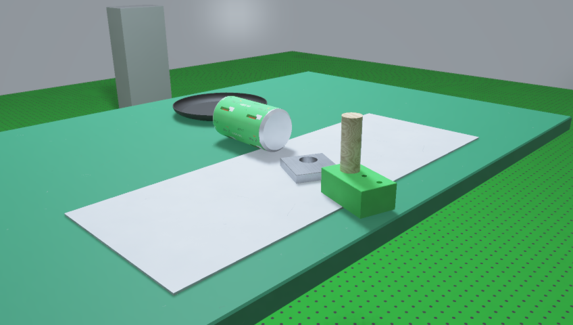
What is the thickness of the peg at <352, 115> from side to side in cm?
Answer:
2.4
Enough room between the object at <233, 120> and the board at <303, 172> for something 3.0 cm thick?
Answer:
Yes.
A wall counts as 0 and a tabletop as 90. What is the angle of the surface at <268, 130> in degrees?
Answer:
0
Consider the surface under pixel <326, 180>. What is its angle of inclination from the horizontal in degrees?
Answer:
90
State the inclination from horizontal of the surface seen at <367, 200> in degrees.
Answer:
90
